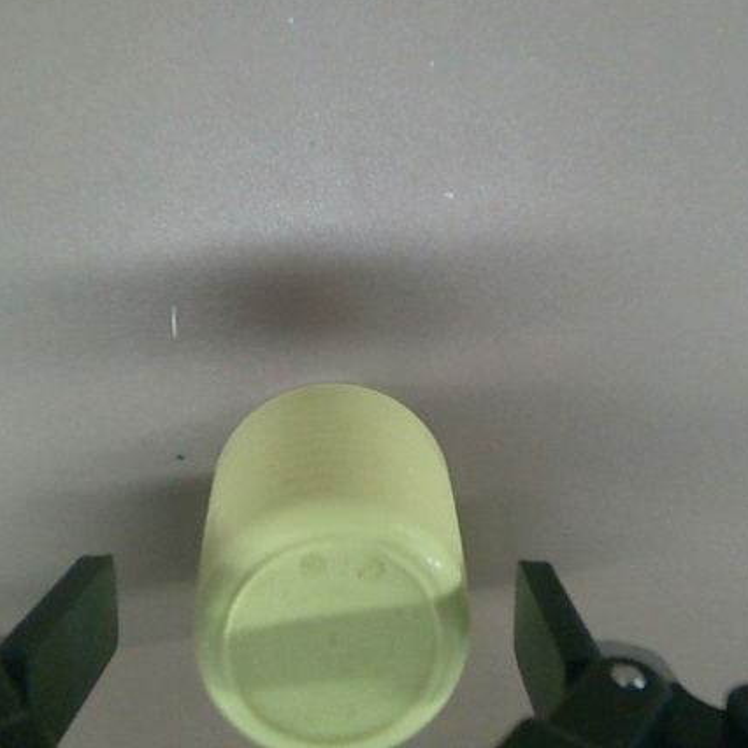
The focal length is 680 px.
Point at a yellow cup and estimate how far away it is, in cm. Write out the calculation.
Location: (334, 594)
Edge pixels: (201, 566), (462, 566)
Apparent size = 462 - 201 = 261 px
True size ≈ 5.4 cm
Depth = focal length · true size / apparent size = 680 · 5.4 / 261 = 14.1 cm
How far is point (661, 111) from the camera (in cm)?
21.0
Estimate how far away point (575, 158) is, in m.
0.210
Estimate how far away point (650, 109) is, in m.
0.209
